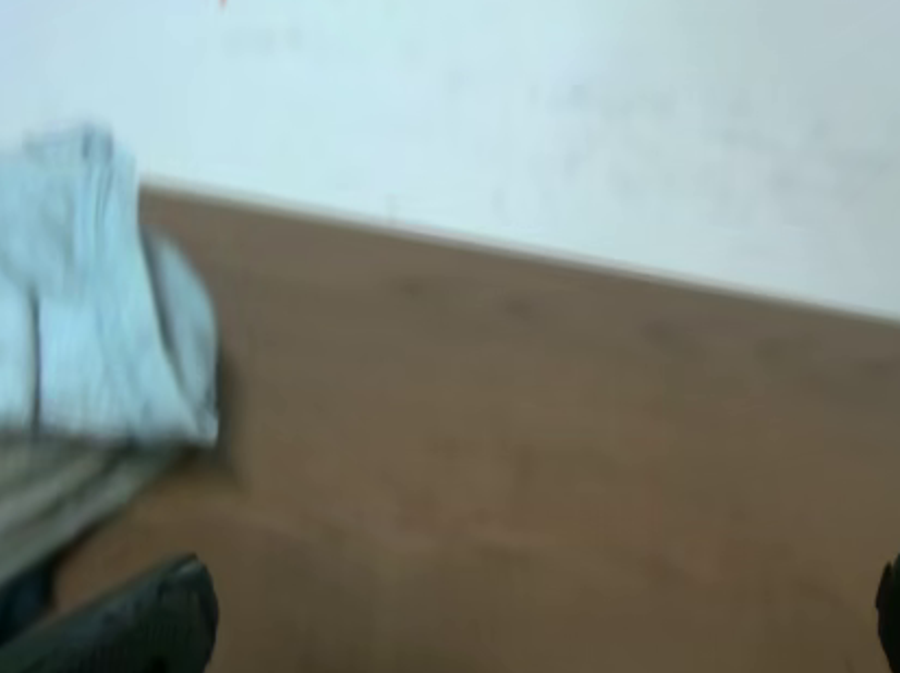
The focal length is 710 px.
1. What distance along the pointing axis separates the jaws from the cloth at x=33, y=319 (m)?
Close to 0.158 meters.
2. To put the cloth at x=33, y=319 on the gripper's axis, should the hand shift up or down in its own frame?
Go down.
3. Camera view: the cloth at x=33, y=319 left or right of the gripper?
It's left for the cloth at x=33, y=319.
